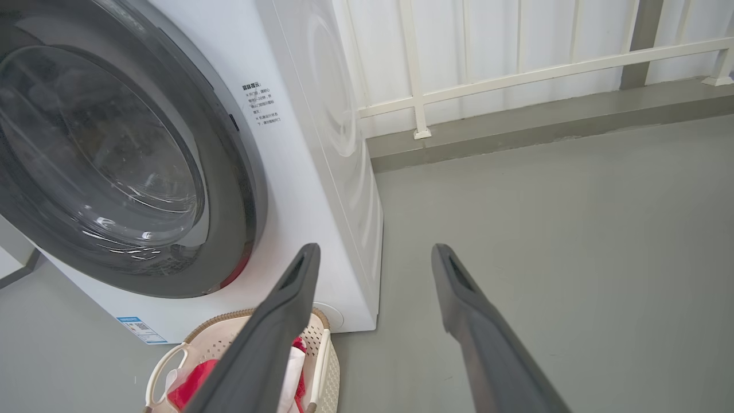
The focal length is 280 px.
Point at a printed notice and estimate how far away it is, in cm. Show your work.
Pixel: (261, 102)
Edges: (254, 82), (268, 124)
Span in the image = √((268 - 254)² + (124 - 82)²) = 44 px
True span ≈ 5.2 cm
Distance from the camera = focal length · true span / span in the image = 280 · 5.2 / 44 = 33.1 cm
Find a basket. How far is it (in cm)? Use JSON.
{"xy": [207, 342], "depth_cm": 56.0}
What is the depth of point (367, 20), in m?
1.05
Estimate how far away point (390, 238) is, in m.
0.87
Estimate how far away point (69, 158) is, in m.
0.47
